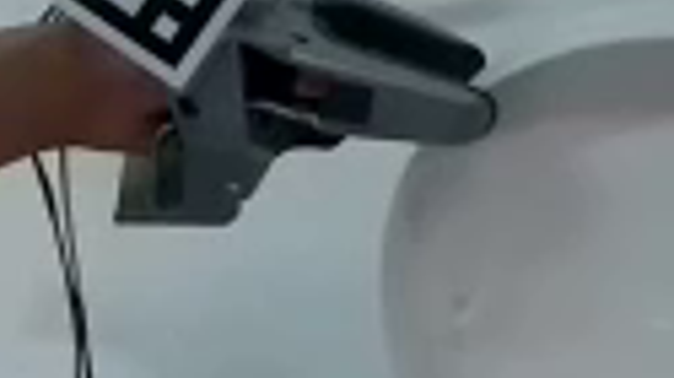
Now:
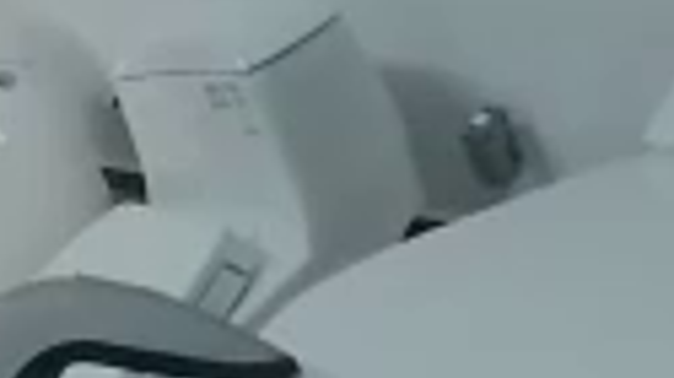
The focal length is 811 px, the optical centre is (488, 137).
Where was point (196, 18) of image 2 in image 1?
[17, 369]
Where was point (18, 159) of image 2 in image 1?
out of view
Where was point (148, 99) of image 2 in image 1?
out of view
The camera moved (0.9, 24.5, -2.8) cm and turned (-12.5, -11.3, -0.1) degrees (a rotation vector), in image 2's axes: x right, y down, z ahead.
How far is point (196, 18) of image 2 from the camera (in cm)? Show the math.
Match in image 1: (17, 369)
Lens distortion: too large to triangulate
Estimated depth ~ 104.4 cm
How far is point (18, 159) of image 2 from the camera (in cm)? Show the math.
Match in image 1: out of view, so can't triangulate
Estimated depth ~ 163.4 cm
